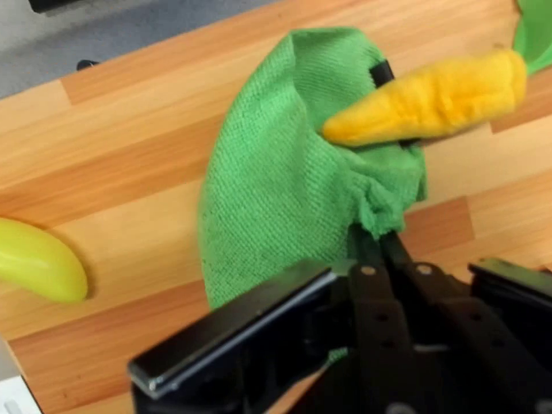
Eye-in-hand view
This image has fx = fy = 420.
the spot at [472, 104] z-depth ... 19.7 centimetres
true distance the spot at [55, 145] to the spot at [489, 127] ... 25.4 centimetres
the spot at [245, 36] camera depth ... 23.6 centimetres
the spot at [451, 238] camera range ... 25.3 centimetres
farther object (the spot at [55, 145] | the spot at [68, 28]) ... the spot at [68, 28]
